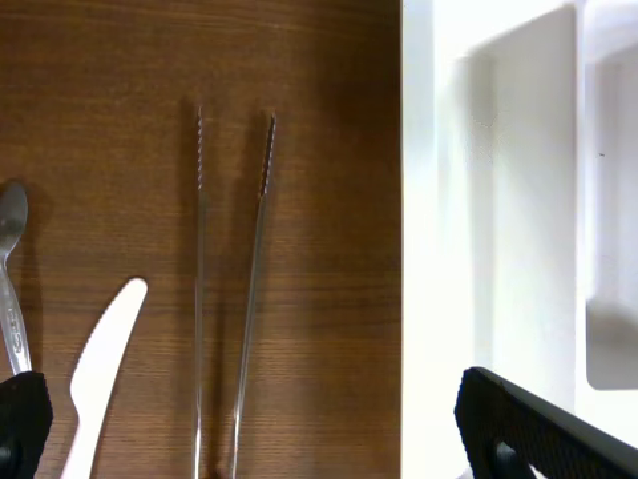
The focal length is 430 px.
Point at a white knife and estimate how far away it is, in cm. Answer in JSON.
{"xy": [93, 378], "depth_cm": 23.7}
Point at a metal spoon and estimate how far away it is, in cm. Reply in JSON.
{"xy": [5, 218], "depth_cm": 23.4}
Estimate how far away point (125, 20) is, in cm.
24.2
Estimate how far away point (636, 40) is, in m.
0.24
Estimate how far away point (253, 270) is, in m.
0.25
